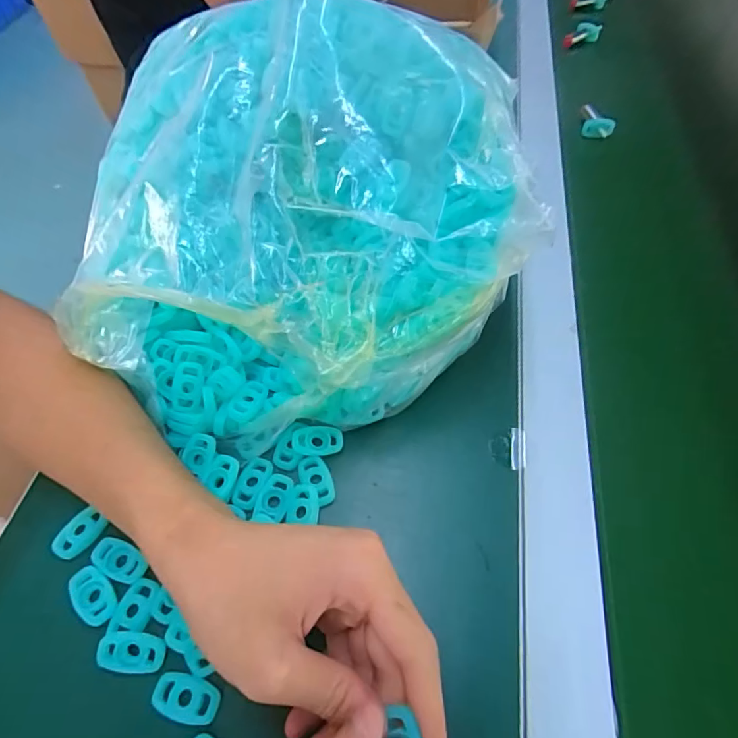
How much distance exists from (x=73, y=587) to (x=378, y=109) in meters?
0.35

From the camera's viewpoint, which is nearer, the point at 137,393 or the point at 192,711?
the point at 192,711

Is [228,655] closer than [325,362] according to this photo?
Yes

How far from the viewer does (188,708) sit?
23.0 centimetres

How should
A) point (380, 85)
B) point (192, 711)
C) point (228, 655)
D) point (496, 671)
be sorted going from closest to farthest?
point (228, 655), point (192, 711), point (496, 671), point (380, 85)

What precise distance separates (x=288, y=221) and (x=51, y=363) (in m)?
0.17

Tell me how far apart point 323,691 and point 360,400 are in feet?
0.48

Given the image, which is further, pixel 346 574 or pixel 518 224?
pixel 518 224

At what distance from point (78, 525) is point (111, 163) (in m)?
0.25

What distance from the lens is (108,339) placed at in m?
0.29

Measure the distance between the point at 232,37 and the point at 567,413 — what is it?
15.07 inches

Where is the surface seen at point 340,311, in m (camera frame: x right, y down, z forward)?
(-0.016, -0.031, 0.263)

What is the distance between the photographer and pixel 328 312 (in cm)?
25.6

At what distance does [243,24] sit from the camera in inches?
14.15

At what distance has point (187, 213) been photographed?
10.17 inches

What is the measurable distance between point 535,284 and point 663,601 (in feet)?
2.63

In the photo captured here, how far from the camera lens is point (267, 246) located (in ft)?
0.81

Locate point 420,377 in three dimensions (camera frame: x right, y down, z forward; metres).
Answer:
(0.033, 0.005, 0.305)

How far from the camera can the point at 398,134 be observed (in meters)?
0.33

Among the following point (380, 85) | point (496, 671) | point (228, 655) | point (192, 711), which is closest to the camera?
point (228, 655)

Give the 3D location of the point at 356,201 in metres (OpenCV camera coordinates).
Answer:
(-0.007, -0.099, 0.286)

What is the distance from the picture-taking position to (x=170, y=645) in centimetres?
23.9

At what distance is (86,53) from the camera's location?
4.747 feet
